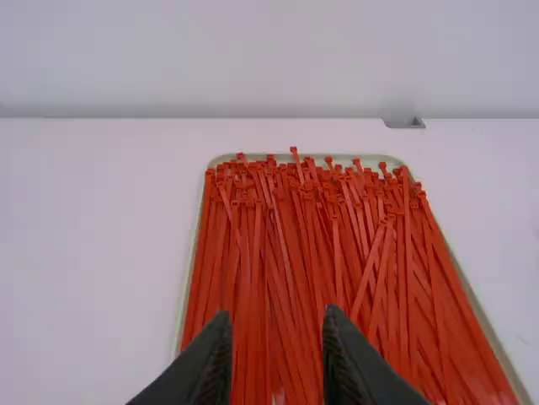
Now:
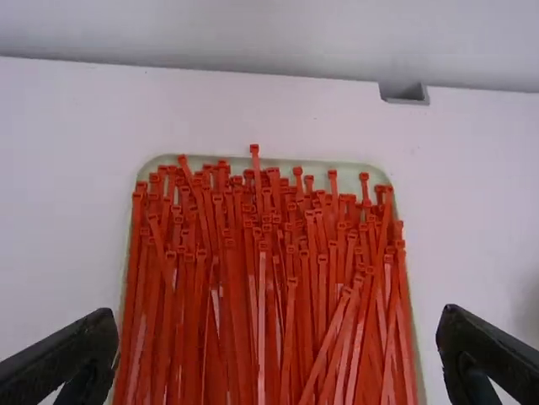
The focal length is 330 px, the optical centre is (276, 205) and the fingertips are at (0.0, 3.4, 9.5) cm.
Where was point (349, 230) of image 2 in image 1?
[376, 190]
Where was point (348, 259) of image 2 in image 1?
[379, 206]
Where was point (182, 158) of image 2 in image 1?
[240, 154]
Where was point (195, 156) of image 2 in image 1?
[249, 155]
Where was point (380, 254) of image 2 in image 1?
[406, 203]
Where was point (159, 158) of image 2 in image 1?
[223, 156]
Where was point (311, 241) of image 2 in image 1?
[346, 194]
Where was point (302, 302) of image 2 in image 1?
[345, 232]
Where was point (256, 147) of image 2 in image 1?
[295, 148]
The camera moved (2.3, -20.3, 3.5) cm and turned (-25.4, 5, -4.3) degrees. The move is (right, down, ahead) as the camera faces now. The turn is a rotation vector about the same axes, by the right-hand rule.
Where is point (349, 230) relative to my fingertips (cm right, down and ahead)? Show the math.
Match in image 1: (376, 190)
Lens distortion: small
With the camera's turn undone = (376, 190) rotated by (25.4, -5, 4.3) degrees = (362, 40)
Parallax in y = 40 - 230 = -190 px
Pixels from centre = 40 - 205 = -165 px
Depth = (focal length · move down - pixels from centre · move ahead) / parallax = (330 · (-20.3) - (-165) · 3.5) / (-190) = (-6699 - (-577.5)) / (-190) = -6121.5 / (-190) = 32.2 cm
Right of the camera = (x - centre x) · depth / focal length = (349 - 276) · 32.2 / 330 = 7.1 cm
Down from the camera = (y - centre y) · depth / focal length = (230 - 205) · 32.2 / 330 = 2.4 cm
Offset = (right, down, depth) - fingertips = (7.1, 2.4, 32.2) - (0.0, 3.4, 9.5) = (7.1, -1.0, 22.7) cm
Between the fingers? no
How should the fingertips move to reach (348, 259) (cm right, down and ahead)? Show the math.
Match in image 1: (379, 206)
Lens distortion: small
With the camera's turn undone = (379, 206) rotated by (25.4, -5, 4.3) degrees = (362, 59)
Parallax in y = 59 - 259 = -200 px
Pixels from centre = 59 - 205 = -146 px
Depth = (focal length · move down - pixels from centre · move ahead) / parallax = (330 · (-20.3) - (-146) · 3.5) / (-200) = (-6699 - (-511)) / (-200) = -6188 / (-200) = 30.9 cm
Right of the camera = (x - centre x) · depth / focal length = (348 - 276) · 30.9 / 330 = 6.7 cm
Down from the camera = (y - centre y) · depth / focal length = (259 - 205) · 30.9 / 330 = 5.1 cm
Offset = (right, down, depth) - fingertips = (6.7, 5.1, 30.9) - (0.0, 3.4, 9.5) = (6.7, 1.7, 21.4) cm
Between the fingers? no
